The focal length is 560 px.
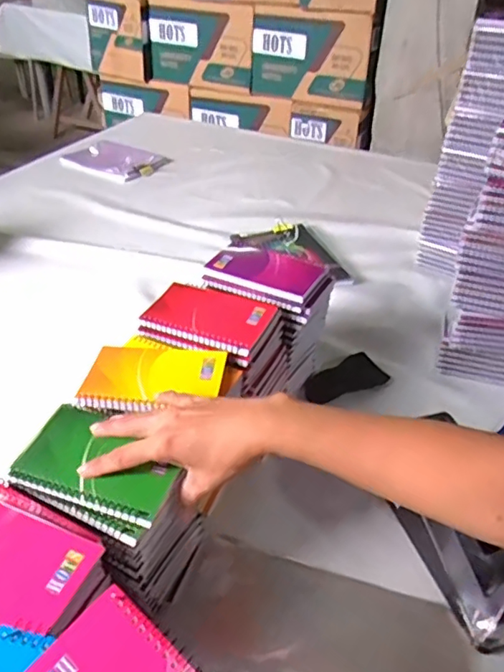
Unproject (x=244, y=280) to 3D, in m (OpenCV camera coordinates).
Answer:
(-0.008, -0.063, 0.638)

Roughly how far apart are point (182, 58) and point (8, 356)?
1.53 m

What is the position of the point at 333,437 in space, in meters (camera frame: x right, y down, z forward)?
(0.057, 0.070, 0.387)

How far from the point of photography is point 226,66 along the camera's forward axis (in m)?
1.90

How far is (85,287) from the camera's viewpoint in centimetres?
92.8

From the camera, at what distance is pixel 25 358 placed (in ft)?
2.60

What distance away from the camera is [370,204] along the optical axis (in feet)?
4.21

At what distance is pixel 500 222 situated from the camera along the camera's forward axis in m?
0.62

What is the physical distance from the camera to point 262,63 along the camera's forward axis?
184.3 cm

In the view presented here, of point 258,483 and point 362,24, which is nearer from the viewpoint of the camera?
point 258,483

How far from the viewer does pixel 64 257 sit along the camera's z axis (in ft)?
3.27

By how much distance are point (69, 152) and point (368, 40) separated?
0.96 m

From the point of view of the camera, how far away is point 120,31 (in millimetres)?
1931

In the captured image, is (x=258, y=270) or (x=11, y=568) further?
(x=258, y=270)

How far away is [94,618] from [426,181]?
1089 millimetres

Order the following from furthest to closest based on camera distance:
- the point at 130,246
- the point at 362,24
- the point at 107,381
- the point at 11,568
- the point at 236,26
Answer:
the point at 236,26
the point at 362,24
the point at 130,246
the point at 107,381
the point at 11,568

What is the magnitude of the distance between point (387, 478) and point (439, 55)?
1618 mm

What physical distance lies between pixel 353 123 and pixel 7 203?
1150 mm

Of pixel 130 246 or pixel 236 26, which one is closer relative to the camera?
pixel 130 246

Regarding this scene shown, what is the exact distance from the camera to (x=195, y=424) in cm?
41.7

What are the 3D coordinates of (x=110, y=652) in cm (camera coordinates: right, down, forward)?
(-7.5, 16.9, 29.4)

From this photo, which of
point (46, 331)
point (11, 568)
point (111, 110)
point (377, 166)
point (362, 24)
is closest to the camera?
point (11, 568)
